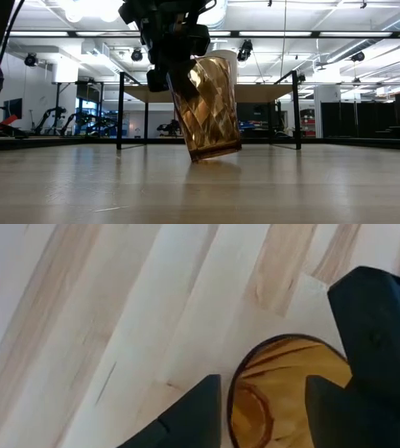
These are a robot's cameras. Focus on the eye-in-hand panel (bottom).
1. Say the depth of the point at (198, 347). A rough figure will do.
30cm
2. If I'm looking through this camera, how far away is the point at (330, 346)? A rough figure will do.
30cm
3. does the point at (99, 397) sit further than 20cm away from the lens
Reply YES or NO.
YES
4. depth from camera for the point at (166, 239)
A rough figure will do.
31cm
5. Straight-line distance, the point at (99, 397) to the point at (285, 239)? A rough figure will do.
22cm
